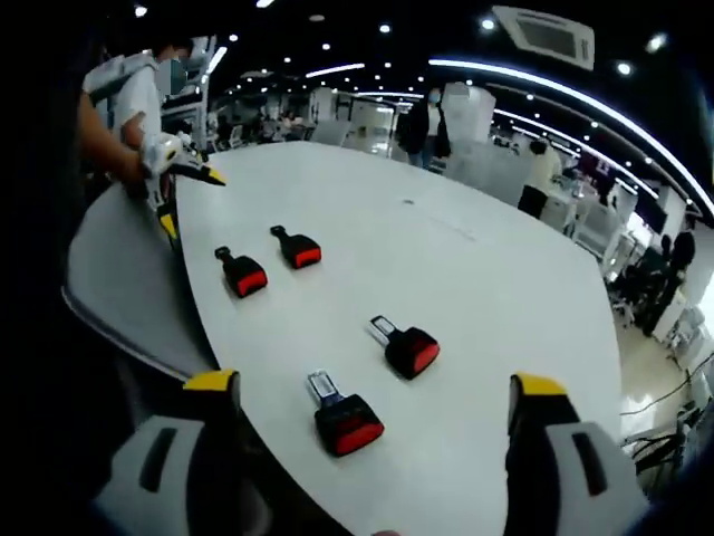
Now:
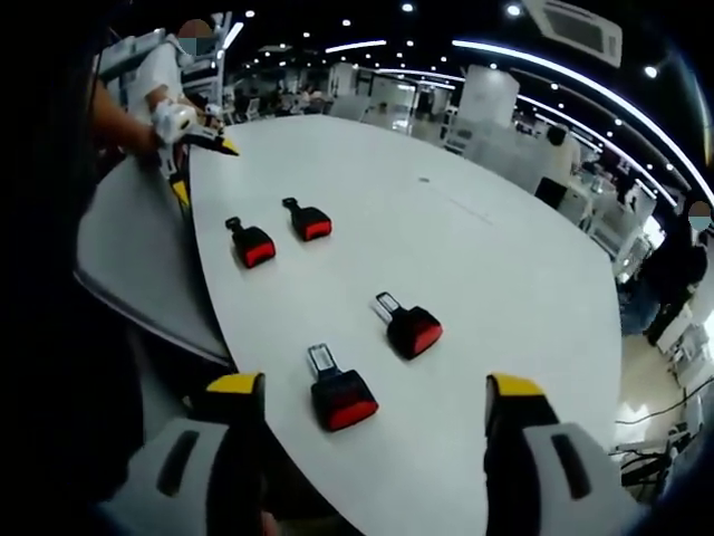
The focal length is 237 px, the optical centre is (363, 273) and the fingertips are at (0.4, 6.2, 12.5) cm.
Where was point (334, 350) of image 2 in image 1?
[333, 376]
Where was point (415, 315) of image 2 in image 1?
[412, 336]
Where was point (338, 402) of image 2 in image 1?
[343, 427]
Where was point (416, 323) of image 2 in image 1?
[414, 343]
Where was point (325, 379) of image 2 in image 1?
[327, 405]
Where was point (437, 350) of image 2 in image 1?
[437, 368]
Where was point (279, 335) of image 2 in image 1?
[277, 364]
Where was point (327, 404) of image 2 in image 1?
[332, 430]
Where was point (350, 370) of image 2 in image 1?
[352, 394]
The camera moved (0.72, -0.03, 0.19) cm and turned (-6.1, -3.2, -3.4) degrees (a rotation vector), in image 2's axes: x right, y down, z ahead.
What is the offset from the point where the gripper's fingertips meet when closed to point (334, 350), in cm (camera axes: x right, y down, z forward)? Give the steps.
Match in image 1: (333, 376)
Lens distortion: small
With the camera's turn undone = (333, 376) rotated by (6.1, 3.2, 3.4) degrees = (342, 345)
Disparity in x = 342 - 334 = 8 px, too small to triangulate
Depth by eye ≈ 24.4 cm
Right of the camera ≈ -3.2 cm
Down from the camera ≈ 8.2 cm
From the fingertips = (right, down, depth) - fingertips = (-3.2, 8.2, 24.4) - (0.4, 6.2, 12.5) = (-3.6, 2.0, 11.9) cm
Between the fingers? no
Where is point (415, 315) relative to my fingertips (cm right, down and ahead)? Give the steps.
Match in image 1: (412, 336)
Lens distortion: small
With the camera's turn undone = (412, 336) rotated by (6.1, 3.2, 3.4) degrees = (422, 313)
Disparity in x = 422 - 415 = 7 px, too small to triangulate
Depth by eye ≈ 25.4 cm
Right of the camera ≈ 5.7 cm
Down from the camera ≈ 4.6 cm
From the fingertips = (right, down, depth) - fingertips = (5.7, 4.6, 25.4) - (0.4, 6.2, 12.5) = (5.3, -1.6, 12.9) cm
Between the fingers? no
